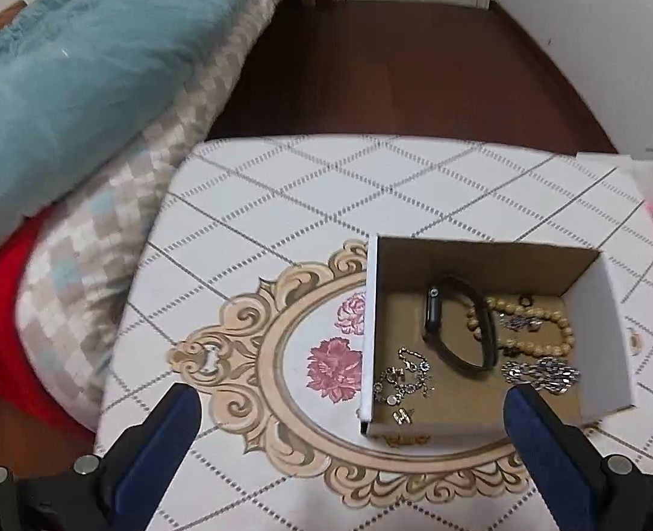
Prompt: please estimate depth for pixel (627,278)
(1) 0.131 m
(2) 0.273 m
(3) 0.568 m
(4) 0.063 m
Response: 2

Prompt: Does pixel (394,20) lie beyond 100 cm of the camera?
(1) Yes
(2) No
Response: 1

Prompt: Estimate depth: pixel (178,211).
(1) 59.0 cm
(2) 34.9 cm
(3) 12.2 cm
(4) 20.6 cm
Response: 2

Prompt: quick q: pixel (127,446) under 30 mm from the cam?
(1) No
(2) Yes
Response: 1

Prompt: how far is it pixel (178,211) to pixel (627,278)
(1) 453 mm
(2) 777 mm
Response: 1

